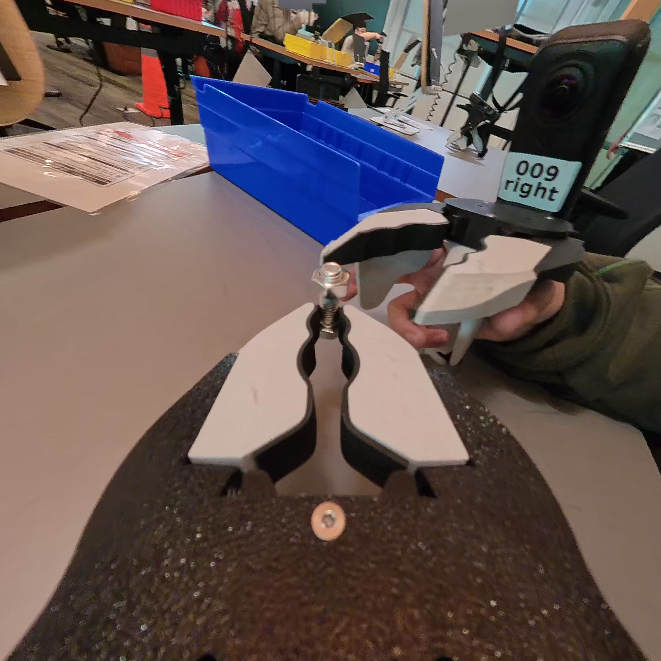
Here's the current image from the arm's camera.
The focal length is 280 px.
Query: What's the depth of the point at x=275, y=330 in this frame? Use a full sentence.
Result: From the viewpoint of this photo, the point at x=275, y=330 is 105 mm away.
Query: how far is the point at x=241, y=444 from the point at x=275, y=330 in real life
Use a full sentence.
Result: A string stretched from the point at x=275, y=330 to the point at x=241, y=444 would measure 48 mm.
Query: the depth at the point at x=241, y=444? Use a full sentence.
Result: By my estimate, the point at x=241, y=444 is 66 mm from the camera.
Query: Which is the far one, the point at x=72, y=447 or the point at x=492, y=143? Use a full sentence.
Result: In this photo, of the point at x=72, y=447 and the point at x=492, y=143, the more distant one is the point at x=492, y=143.
